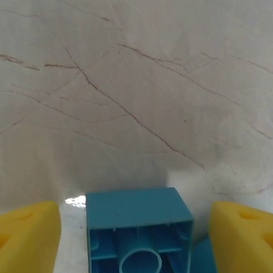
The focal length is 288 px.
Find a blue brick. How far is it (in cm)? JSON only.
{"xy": [138, 213], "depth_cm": 8.7}
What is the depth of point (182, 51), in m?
0.096
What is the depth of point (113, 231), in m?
0.089
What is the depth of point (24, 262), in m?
0.064
